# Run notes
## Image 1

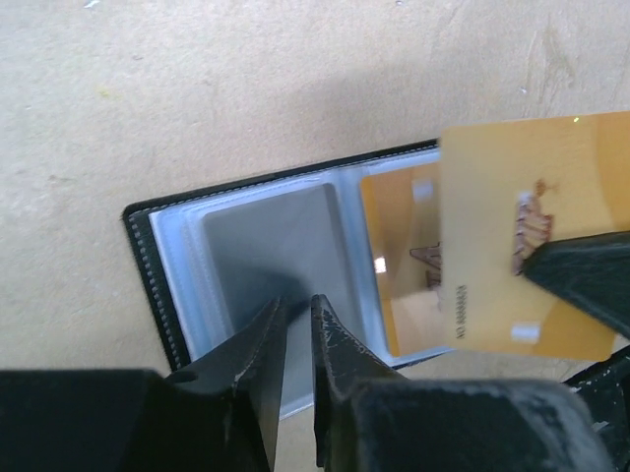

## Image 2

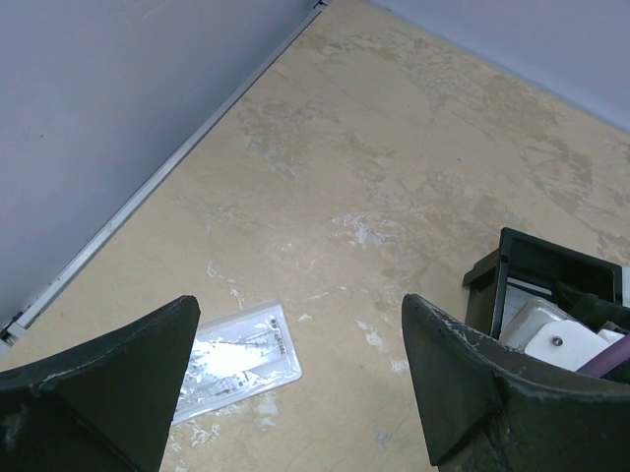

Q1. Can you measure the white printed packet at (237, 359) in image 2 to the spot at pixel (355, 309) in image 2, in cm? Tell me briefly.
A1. About 12.8cm.

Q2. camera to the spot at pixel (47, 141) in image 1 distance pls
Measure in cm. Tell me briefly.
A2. Approximately 12.7cm.

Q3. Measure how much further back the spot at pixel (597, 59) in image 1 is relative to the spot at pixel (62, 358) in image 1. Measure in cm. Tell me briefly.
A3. 6.7cm behind.

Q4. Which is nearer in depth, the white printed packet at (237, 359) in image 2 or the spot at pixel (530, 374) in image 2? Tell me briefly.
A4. Going with the spot at pixel (530, 374) in image 2.

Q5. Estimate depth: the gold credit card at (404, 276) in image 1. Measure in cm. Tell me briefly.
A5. Roughly 17.0cm.

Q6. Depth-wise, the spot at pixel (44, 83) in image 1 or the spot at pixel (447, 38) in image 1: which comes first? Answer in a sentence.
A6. It looks like the spot at pixel (44, 83) in image 1 is nearer.

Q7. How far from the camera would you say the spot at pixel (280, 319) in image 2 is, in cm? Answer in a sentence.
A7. That's 38.3cm.

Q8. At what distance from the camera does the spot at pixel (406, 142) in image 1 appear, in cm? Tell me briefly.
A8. Roughly 17.4cm from the viewpoint.

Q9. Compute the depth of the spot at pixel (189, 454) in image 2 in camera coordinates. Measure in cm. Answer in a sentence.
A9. It's roughly 33.3cm from the lens.

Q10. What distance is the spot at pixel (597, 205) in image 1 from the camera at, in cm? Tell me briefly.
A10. Roughly 10.6cm from the viewpoint.

